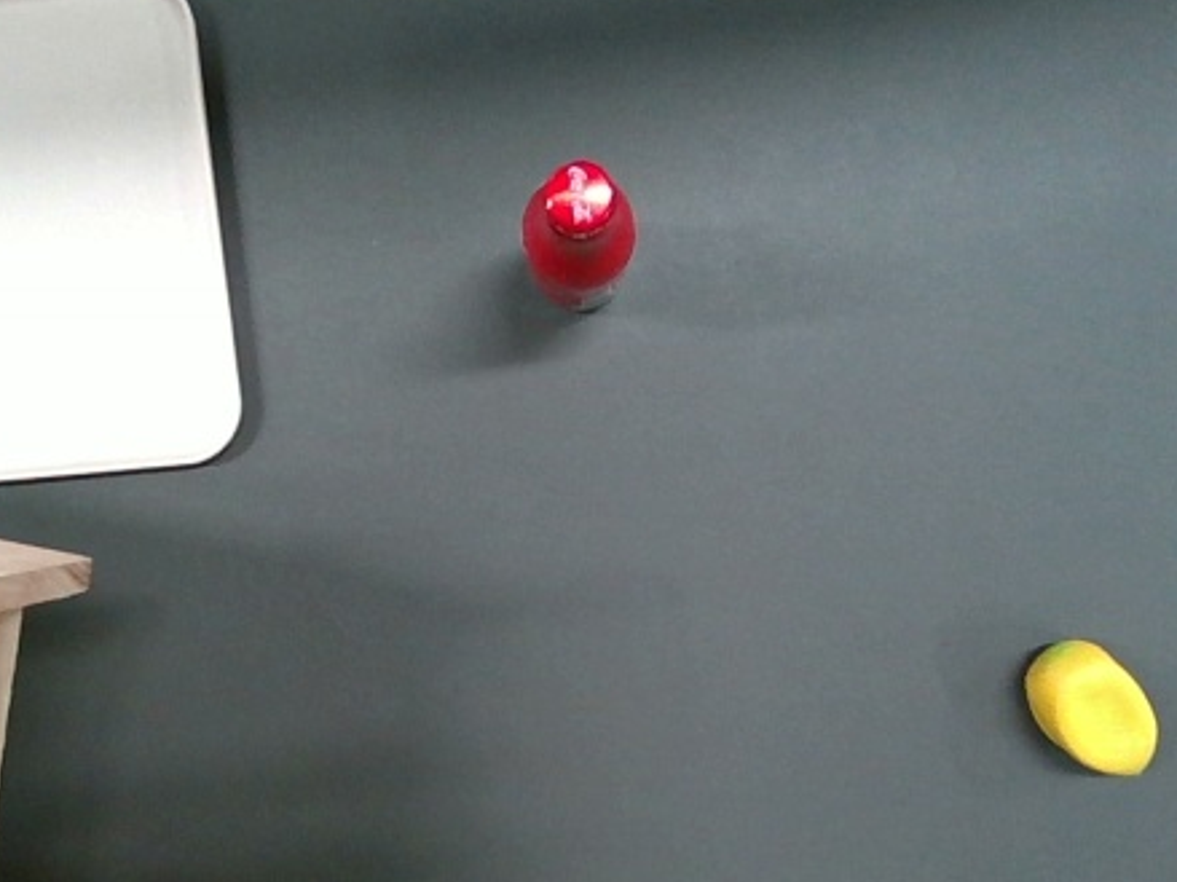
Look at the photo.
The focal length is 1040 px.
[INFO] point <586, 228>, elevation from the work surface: 16.4 centimetres
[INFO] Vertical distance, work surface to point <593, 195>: 17.1 centimetres
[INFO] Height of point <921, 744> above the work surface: 0.0 centimetres
